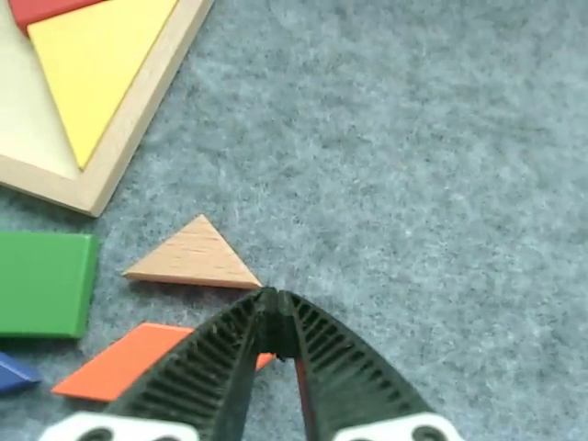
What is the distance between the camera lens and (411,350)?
0.144m

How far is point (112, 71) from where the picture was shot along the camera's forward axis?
0.161 metres

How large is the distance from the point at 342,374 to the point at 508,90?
149mm

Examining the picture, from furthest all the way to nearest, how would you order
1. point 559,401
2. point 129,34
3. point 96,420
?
1. point 129,34
2. point 559,401
3. point 96,420

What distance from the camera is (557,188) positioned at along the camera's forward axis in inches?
6.49

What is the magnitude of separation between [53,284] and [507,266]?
15.8cm

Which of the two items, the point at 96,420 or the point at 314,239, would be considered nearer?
the point at 96,420

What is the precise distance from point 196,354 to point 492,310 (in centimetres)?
10.7

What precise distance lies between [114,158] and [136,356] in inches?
2.79

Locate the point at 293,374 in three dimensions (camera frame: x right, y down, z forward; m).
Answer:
(-0.004, 0.052, 0.139)

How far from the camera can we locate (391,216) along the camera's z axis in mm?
158

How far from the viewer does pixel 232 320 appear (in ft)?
0.354

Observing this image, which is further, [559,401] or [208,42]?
[208,42]

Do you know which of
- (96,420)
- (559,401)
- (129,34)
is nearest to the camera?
(96,420)

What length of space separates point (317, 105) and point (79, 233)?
0.104 metres

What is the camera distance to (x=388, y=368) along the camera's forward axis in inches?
3.54

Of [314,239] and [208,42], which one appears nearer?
[314,239]

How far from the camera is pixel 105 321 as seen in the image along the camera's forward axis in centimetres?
14.2

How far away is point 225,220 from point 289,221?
24 mm

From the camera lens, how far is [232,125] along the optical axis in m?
0.167

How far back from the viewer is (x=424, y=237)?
0.513ft

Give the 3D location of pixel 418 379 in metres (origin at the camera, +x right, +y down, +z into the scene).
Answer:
(0.039, 0.054, 0.142)

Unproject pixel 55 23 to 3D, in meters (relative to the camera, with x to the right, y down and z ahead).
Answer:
(-0.100, -0.079, 0.166)
